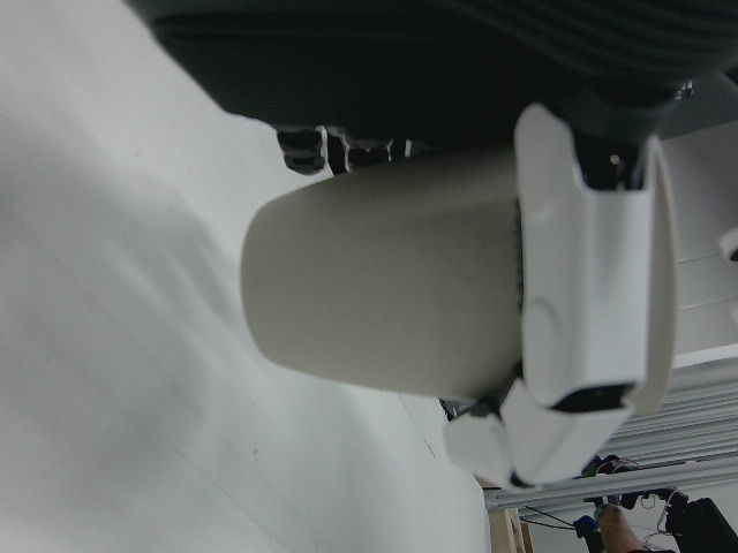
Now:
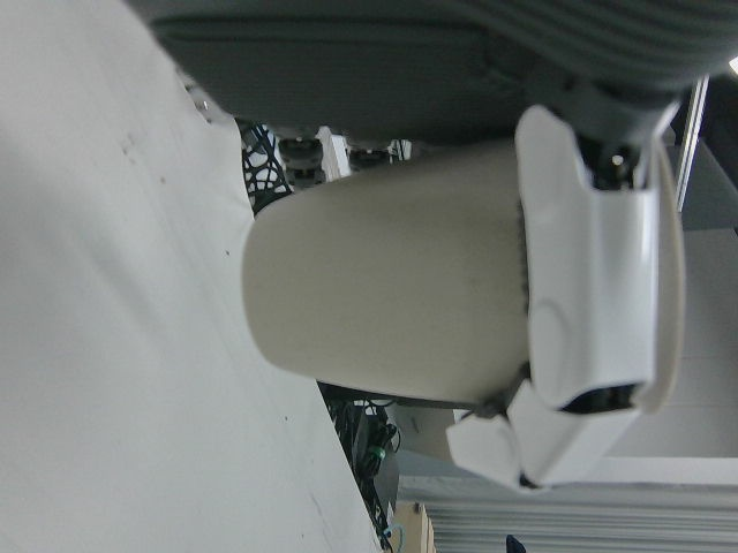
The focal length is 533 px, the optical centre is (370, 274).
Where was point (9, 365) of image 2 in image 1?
out of view
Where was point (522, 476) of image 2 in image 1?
on the gripper
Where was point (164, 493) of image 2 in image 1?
[218, 263]
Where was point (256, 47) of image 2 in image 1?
on the gripper
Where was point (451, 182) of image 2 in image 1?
moved
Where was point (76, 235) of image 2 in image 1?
out of view
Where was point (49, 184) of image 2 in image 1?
out of view
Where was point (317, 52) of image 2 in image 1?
on the gripper
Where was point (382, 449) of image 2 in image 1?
hidden
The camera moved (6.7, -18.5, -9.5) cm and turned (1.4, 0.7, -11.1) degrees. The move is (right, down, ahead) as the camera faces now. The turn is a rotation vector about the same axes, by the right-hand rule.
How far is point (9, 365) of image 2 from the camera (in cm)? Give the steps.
Same point in image 1: out of view, so can't triangulate
Estimated depth ≈ 28.7 cm
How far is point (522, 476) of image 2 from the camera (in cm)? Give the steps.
Same point in image 1: it moves with the camera, so can't triangulate
Estimated depth ≈ 10.5 cm
